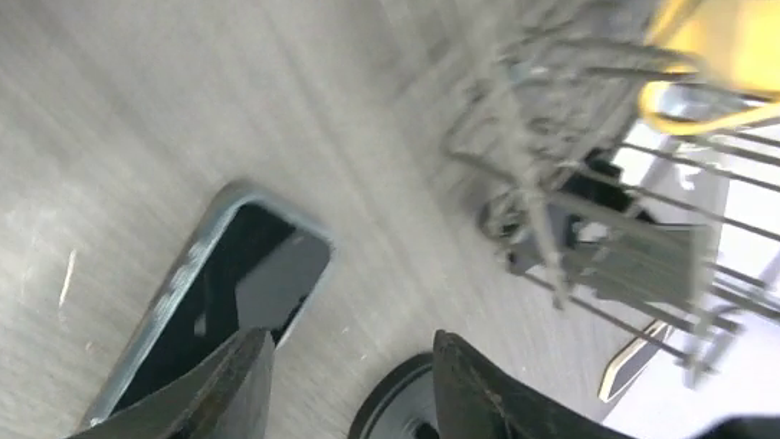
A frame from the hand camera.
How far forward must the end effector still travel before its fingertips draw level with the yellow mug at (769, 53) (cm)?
Around 19.5 centimetres.
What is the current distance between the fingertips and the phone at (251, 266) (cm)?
Around 12.4 centimetres.
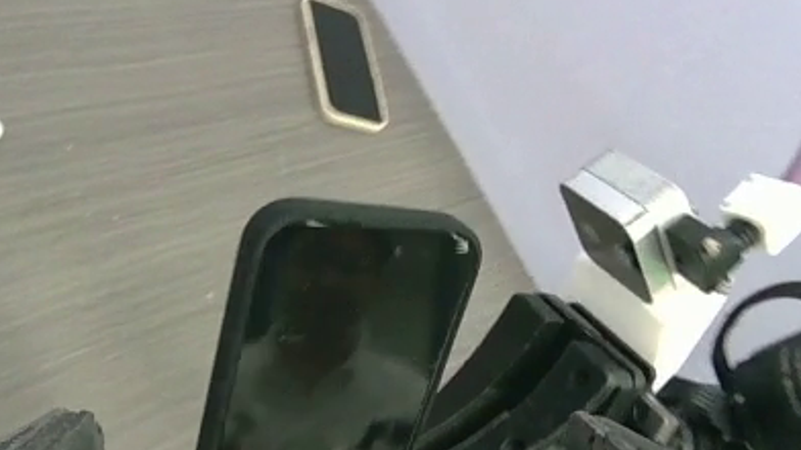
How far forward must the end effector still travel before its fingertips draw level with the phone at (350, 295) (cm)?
Around 7.2 centimetres.
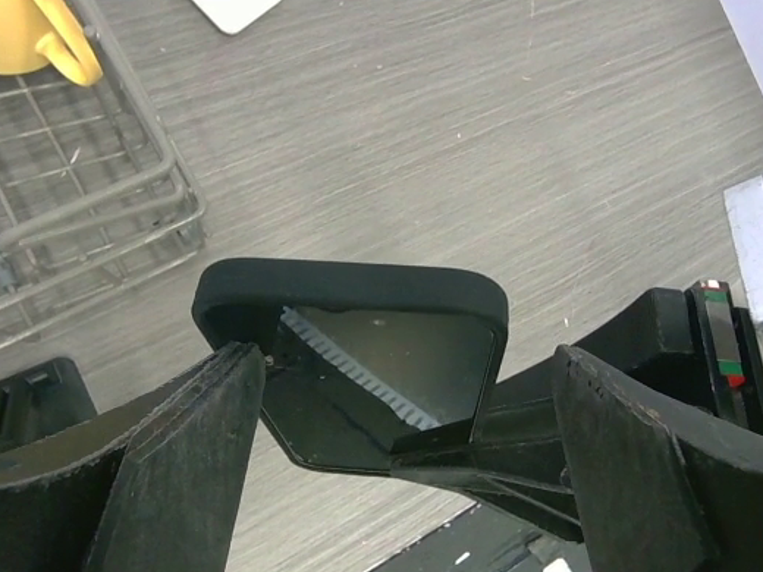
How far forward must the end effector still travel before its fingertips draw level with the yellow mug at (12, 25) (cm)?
Around 24.7 centimetres.
